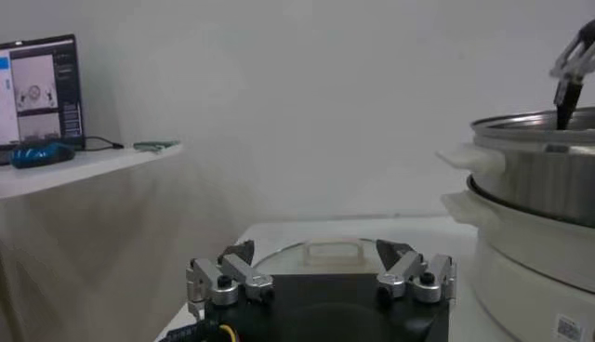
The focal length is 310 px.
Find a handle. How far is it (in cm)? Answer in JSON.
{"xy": [474, 158], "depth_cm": 30.1}
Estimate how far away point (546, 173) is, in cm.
25.3
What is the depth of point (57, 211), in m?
0.859
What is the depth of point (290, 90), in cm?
67.0
